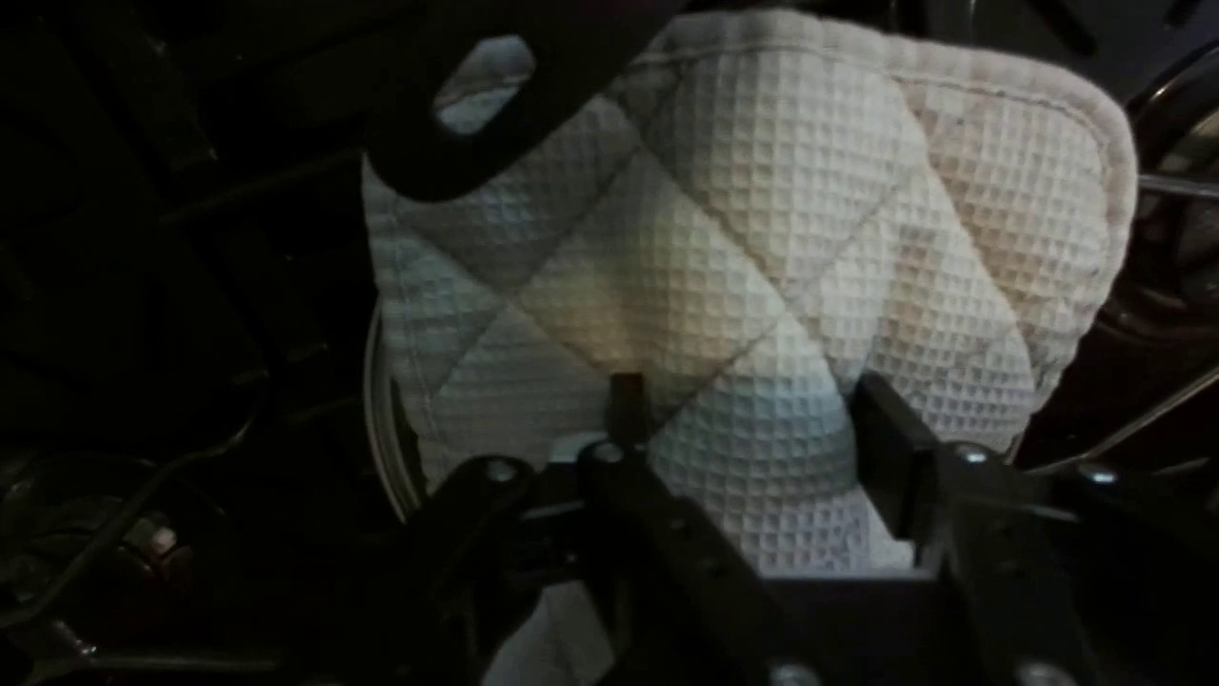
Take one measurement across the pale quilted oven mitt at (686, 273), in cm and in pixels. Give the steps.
Actual size ≈ 17.2 cm
Endpoints: (366, 209), (1073, 351)
Size in the image = √((1073 − 366)² + (351 − 209)²) = 721 px
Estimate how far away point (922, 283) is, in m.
0.154
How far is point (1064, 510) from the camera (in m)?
0.116
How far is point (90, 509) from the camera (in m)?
0.266
